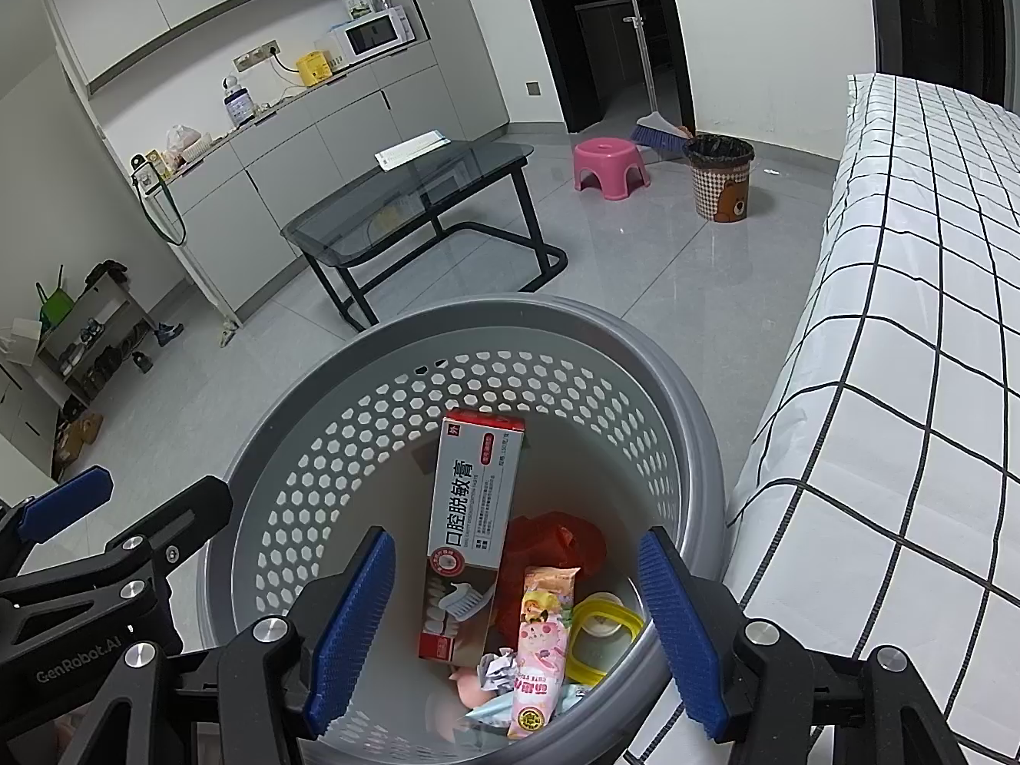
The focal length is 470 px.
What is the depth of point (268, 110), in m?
1.62
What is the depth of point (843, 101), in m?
1.28
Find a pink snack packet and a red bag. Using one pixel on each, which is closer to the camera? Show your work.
Pink snack packet: at (541, 650), depth ≈ 30.5 cm
Red bag: at (560, 534), depth ≈ 35.1 cm
Depths: 30.5 < 35.1
Closer to the camera: pink snack packet
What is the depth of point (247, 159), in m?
1.64
